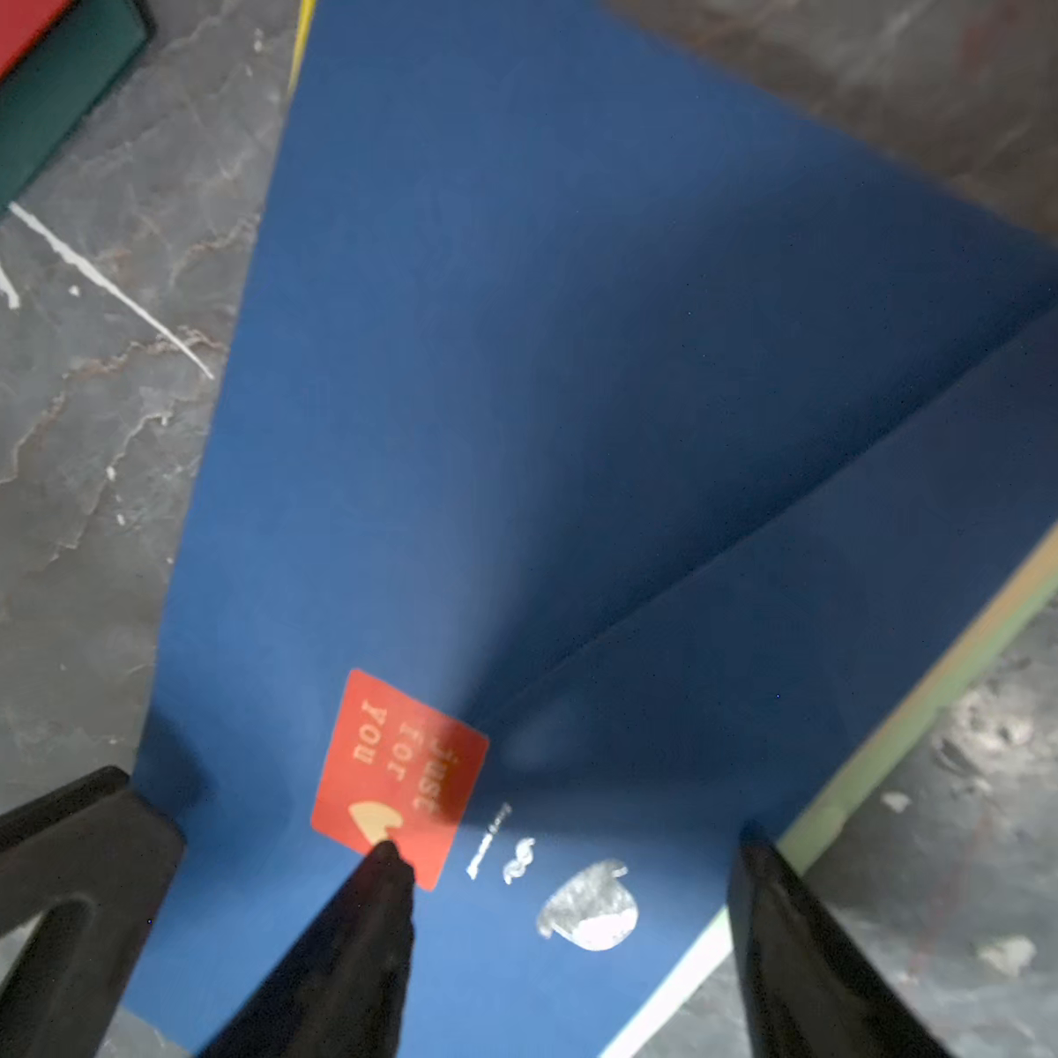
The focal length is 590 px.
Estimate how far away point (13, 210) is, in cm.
11.8
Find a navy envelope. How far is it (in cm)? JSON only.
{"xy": [592, 368], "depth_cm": 8.4}
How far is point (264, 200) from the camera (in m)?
0.099
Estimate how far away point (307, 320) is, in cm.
10.0
